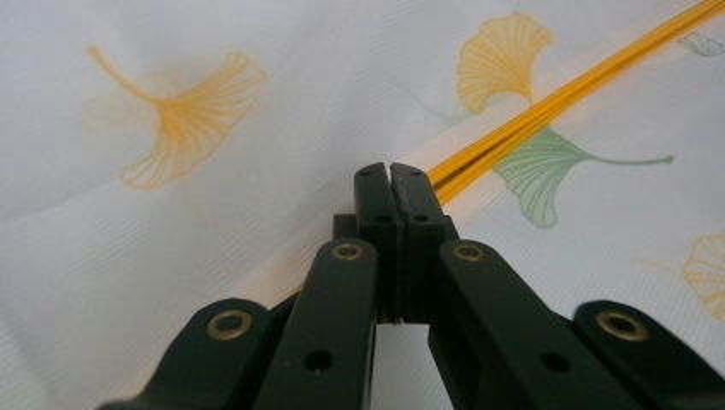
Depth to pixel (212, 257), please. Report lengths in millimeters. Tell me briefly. That's 114 mm.
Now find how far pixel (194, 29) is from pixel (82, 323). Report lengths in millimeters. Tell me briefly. My estimate is 103 mm.
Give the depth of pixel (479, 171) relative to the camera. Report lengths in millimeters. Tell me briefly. I'd estimate 142 mm.
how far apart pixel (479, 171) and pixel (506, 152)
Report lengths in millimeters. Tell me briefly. Roughly 16 mm.
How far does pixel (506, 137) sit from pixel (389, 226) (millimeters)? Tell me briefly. It's about 93 mm.
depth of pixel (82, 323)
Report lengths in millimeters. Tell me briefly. 99 mm, roughly.
